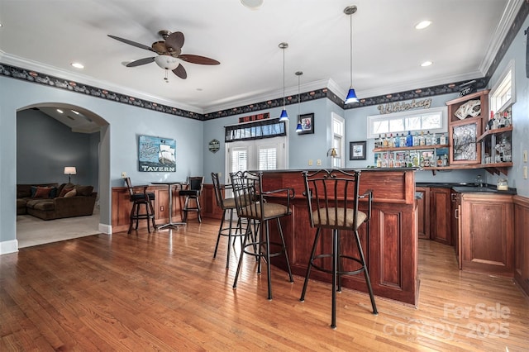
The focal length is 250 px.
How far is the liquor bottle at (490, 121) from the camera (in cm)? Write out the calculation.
Edge pixels: (492, 110), (488, 130)
Real size ≈ 27.3 cm
Size in pixels = √((492 - 488)² + (130 - 110)²) = 20 px
Distance from the camera = focal length × real size / size in pixels = 250 × 27.3 / 20 = 341.2 cm
